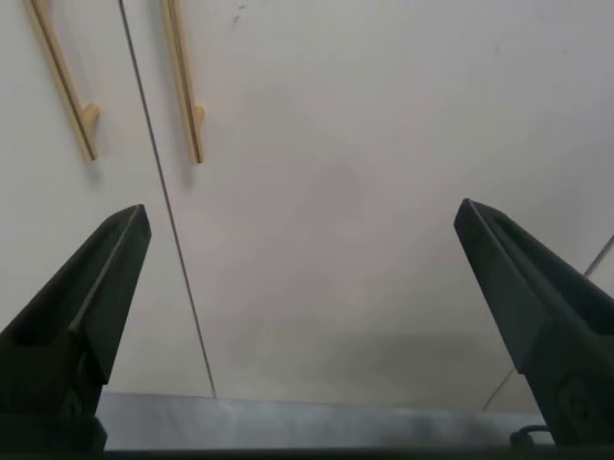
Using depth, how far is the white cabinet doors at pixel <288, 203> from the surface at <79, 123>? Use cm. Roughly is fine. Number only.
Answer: 17
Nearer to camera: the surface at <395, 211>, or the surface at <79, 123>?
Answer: surface at <79, 123>
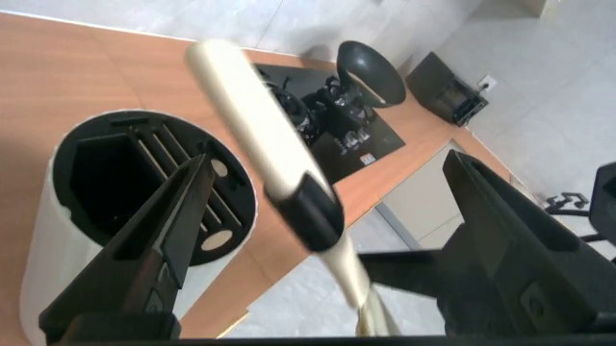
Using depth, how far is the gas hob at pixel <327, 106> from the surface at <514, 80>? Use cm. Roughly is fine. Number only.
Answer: 142
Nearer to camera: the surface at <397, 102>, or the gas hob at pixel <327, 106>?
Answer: gas hob at pixel <327, 106>
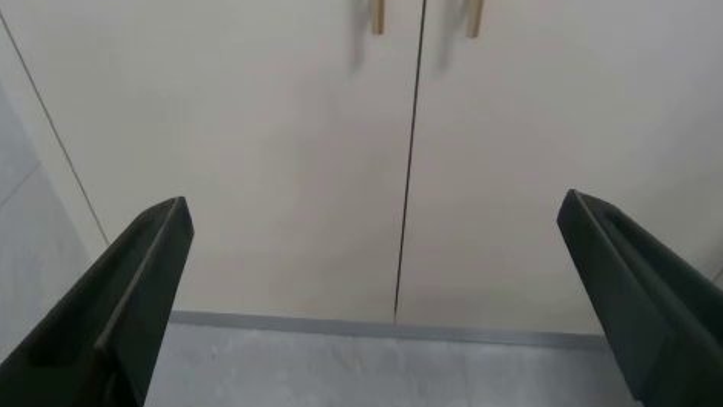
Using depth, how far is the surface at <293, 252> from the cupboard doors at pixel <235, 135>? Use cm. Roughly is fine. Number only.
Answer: 19
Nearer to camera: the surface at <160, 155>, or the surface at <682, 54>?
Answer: surface at <682, 54>
